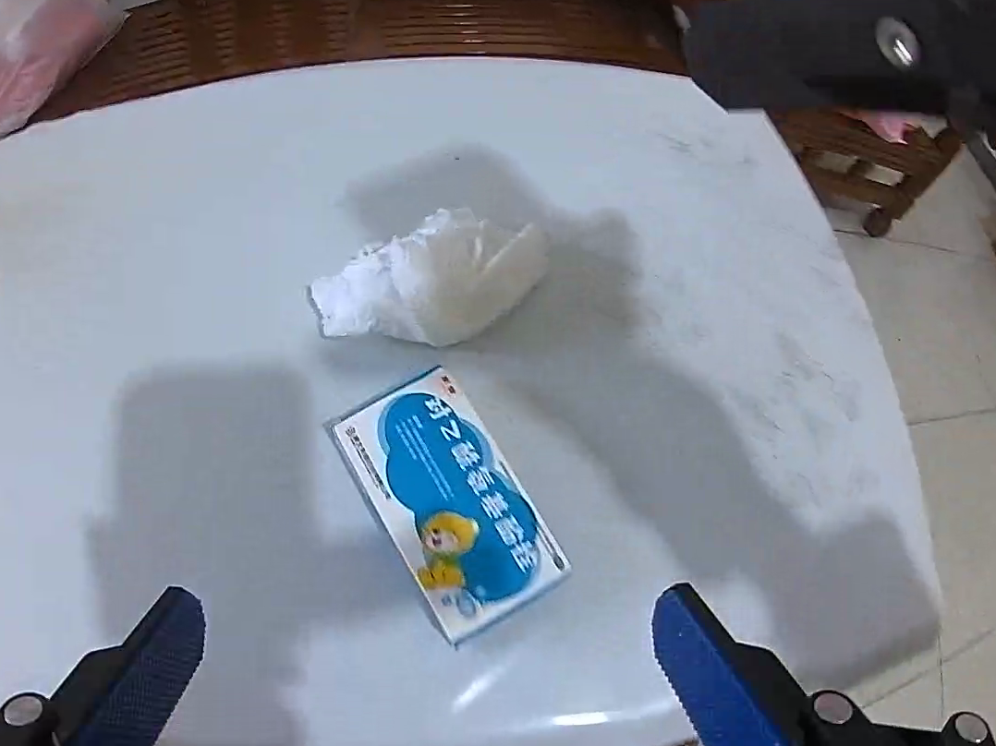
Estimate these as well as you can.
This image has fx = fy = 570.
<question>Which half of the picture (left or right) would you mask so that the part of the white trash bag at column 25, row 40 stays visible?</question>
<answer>right</answer>
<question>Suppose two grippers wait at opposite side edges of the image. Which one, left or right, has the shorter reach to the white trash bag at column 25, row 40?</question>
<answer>left</answer>
